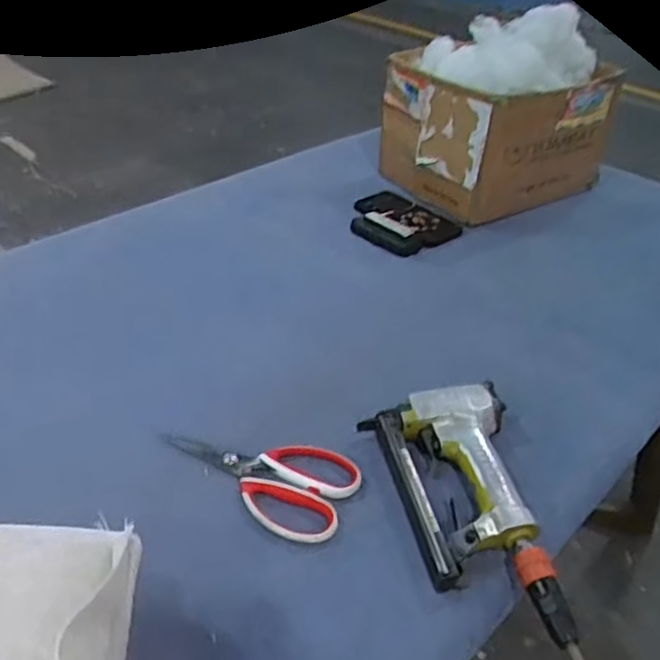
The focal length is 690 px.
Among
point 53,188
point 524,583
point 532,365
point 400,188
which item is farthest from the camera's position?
point 53,188

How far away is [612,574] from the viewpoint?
1372 millimetres

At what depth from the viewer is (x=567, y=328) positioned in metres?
0.787

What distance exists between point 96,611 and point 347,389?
36.6 centimetres

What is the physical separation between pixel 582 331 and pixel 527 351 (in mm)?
69

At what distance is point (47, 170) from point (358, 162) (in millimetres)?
1936

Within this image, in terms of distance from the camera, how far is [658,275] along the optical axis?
2.937 ft

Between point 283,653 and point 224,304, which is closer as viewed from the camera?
point 283,653

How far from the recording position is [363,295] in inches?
34.06

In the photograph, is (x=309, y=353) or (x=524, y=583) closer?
(x=524, y=583)

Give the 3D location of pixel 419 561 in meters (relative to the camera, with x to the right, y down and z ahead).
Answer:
(0.073, 0.188, 0.559)

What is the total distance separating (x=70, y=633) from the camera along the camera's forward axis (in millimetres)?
419

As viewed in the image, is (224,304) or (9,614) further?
(224,304)

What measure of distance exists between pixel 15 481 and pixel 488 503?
16.17 inches

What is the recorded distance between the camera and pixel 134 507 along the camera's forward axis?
0.578 metres

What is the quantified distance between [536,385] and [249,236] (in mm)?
444

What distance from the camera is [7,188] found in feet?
8.486

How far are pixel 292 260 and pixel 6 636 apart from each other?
22.82 inches

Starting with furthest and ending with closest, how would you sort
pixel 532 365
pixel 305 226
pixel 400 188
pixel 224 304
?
1. pixel 400 188
2. pixel 305 226
3. pixel 224 304
4. pixel 532 365

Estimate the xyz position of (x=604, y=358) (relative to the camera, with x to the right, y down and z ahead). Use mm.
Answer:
(291, 30, 729)

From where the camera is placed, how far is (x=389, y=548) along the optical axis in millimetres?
571

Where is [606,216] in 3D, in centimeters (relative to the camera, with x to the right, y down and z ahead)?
(42.0, -17.3, 104.6)

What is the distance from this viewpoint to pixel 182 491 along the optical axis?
594 millimetres
